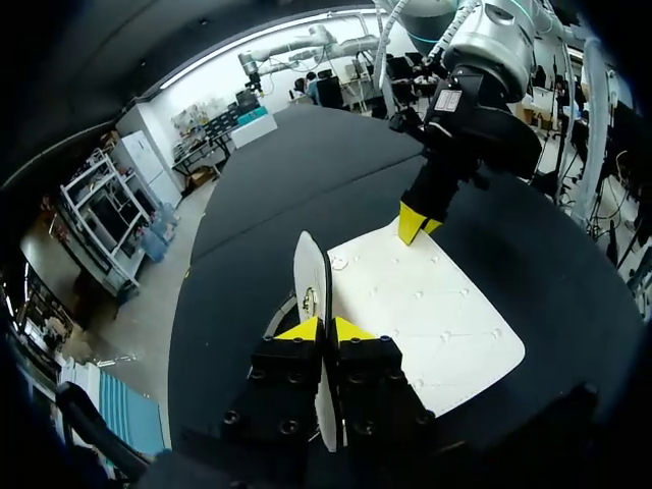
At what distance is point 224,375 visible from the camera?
22.0 cm

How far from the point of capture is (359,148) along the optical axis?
559 millimetres

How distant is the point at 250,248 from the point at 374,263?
0.267 m

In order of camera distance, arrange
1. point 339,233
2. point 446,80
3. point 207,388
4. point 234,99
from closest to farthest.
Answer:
point 446,80 → point 207,388 → point 339,233 → point 234,99

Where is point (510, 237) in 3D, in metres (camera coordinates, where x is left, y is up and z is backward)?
(-0.256, 0.006, -0.217)

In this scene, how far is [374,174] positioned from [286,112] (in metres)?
1.902

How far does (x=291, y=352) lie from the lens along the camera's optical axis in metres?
0.077

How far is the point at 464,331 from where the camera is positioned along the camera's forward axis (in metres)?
0.124

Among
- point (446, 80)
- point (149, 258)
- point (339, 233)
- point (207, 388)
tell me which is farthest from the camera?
point (149, 258)

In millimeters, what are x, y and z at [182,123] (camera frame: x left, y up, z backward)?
(3740, 3103, -4086)

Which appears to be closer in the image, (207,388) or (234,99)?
(207,388)

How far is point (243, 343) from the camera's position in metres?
0.249

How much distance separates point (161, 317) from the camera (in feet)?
5.265

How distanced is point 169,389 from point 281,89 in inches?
232.51

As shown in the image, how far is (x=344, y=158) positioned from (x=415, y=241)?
0.394 meters

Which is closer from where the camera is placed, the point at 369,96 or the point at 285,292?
the point at 285,292

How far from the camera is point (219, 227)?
50.4 cm

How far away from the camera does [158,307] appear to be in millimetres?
1743

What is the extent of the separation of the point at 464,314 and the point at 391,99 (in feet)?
6.636

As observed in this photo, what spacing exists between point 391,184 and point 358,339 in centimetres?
35.3

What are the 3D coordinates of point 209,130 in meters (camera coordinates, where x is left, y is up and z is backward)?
(2.882, 2.759, -4.256)

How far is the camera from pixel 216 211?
0.592 metres

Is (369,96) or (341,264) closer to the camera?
(341,264)
